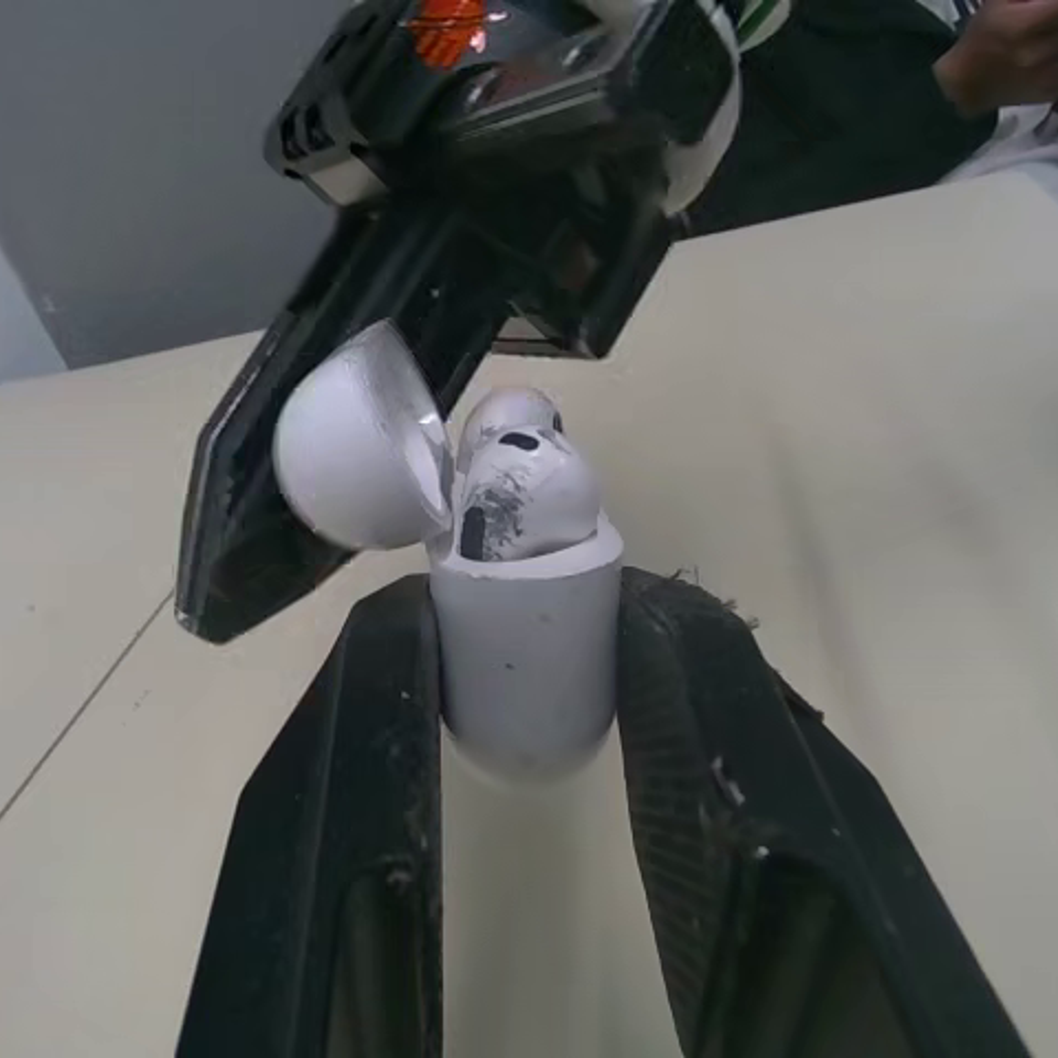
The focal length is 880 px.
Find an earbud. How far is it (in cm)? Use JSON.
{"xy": [532, 501], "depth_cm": 8.4}
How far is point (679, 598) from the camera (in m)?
0.081
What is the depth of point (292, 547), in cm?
12.2
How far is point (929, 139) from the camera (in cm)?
87.0
